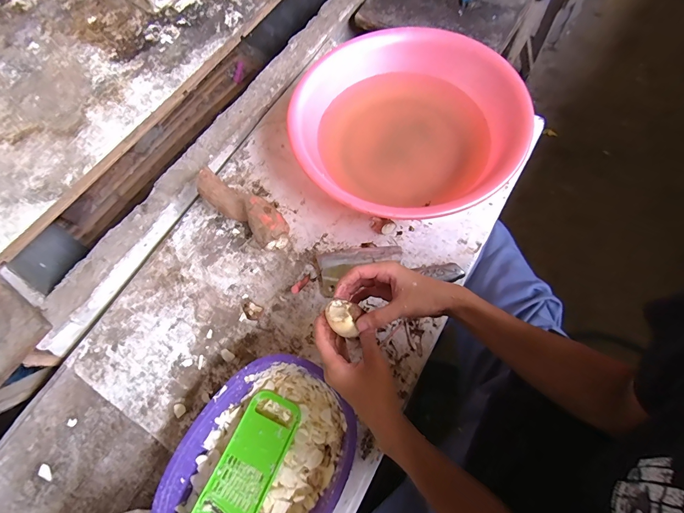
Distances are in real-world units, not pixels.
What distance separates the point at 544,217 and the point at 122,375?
1431mm

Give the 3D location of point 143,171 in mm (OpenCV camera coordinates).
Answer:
(-845, -361, 1419)

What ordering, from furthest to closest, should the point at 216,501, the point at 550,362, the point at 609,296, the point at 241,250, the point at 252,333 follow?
the point at 609,296 > the point at 241,250 > the point at 252,333 > the point at 216,501 > the point at 550,362

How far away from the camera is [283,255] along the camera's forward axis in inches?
24.91

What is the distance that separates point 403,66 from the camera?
2.274 feet

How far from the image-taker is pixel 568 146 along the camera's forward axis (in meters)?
1.366

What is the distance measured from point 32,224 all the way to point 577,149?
1.760 meters

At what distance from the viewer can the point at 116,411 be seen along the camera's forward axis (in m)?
0.554

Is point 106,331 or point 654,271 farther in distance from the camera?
point 654,271

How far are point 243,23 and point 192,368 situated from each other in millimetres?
802

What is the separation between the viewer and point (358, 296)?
0.473 metres

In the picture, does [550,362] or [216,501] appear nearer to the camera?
[550,362]

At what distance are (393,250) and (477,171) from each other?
8.74 inches

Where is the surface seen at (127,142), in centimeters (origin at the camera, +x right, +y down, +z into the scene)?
(-46.1, -24.5, 71.9)

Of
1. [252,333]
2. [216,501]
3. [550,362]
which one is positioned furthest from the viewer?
[252,333]

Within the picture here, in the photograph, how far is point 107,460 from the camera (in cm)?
52.8

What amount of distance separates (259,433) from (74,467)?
1.049 feet

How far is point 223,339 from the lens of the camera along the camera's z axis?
58.3cm

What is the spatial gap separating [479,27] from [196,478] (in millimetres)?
1041

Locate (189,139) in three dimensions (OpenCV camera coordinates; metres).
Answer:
(-0.686, -0.524, 1.499)

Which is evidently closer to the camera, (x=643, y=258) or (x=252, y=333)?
(x=252, y=333)

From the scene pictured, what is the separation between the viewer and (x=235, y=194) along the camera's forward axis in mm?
639

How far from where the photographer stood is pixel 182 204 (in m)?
0.697
